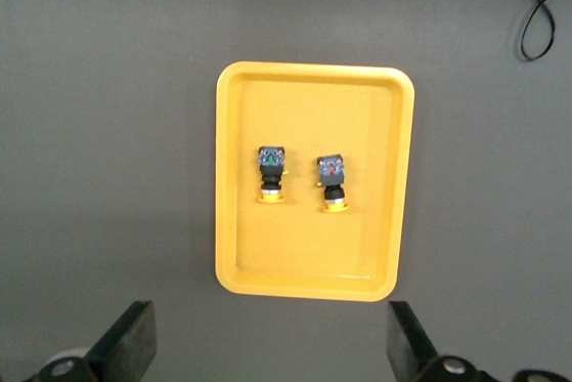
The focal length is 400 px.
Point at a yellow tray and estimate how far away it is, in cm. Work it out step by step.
Pixel: (284, 250)
Endpoints: (305, 298), (316, 64)
Apparent size = √((316 − 305)² + (298 − 64)²) = 234 px
Actual size ≈ 33.5 cm
Distance = focal length × actual size / apparent size = 400 × 33.5 / 234 = 57.3 cm
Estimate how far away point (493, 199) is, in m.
0.572
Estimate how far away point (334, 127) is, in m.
0.565
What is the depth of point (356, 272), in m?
0.603
